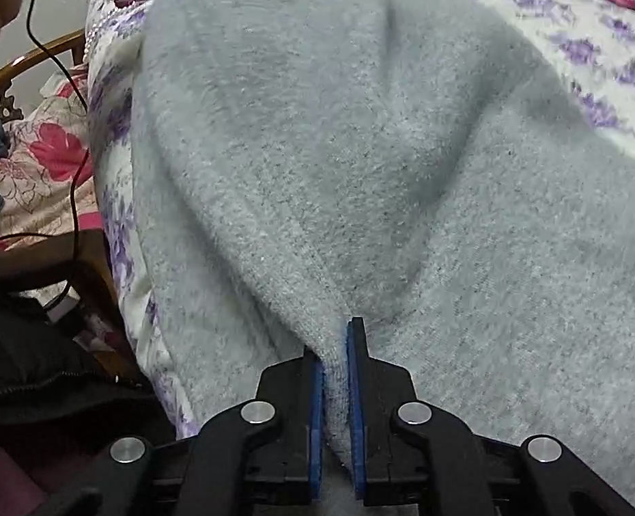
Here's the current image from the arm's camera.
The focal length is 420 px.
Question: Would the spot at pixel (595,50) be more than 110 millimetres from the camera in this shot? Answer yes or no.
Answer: Yes.

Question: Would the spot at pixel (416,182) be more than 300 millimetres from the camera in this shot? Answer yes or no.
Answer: No.

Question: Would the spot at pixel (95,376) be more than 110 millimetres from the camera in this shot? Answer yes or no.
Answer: Yes.

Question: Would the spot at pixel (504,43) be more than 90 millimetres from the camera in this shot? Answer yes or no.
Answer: Yes.

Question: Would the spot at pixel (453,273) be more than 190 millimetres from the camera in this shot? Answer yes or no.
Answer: No.

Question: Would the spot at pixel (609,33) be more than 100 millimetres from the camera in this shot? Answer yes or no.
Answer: Yes.

